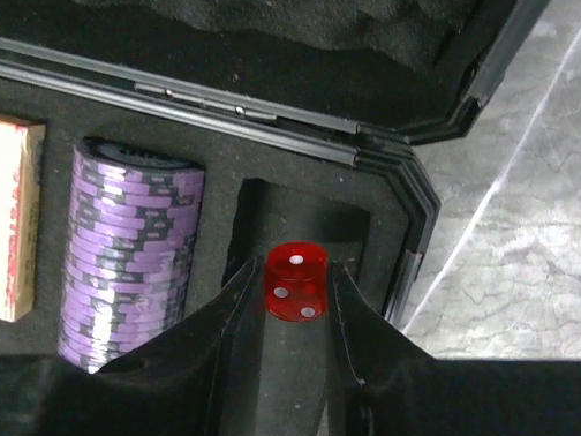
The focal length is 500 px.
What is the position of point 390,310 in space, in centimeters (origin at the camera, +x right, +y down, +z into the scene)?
(3.1, 2.9, 15.3)

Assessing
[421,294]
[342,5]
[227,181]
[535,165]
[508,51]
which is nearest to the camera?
[508,51]

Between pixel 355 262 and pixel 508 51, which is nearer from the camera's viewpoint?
pixel 508 51

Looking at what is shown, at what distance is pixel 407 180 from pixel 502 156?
6.4cm

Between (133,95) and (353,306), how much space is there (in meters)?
0.09

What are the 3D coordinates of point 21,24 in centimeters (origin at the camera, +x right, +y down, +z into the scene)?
(-7.6, -5.5, 14.3)

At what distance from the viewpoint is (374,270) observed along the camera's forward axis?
0.15m

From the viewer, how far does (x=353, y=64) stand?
135mm

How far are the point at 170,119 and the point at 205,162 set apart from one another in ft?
0.05

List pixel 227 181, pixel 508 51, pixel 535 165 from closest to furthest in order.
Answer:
1. pixel 508 51
2. pixel 227 181
3. pixel 535 165

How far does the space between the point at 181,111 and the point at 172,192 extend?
0.077ft

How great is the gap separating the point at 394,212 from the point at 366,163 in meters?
0.02

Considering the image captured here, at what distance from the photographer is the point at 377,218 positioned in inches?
5.75

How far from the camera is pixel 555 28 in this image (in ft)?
0.54

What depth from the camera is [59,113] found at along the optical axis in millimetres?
152

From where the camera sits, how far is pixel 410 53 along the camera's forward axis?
0.13 metres

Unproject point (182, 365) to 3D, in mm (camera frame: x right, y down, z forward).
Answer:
(-16, 22, 75)

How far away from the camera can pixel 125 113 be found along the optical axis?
14.9 cm

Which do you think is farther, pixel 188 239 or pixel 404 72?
pixel 188 239

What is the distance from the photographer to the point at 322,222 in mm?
164

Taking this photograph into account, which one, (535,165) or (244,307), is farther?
(535,165)

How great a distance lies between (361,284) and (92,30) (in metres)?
0.11

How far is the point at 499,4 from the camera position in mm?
93
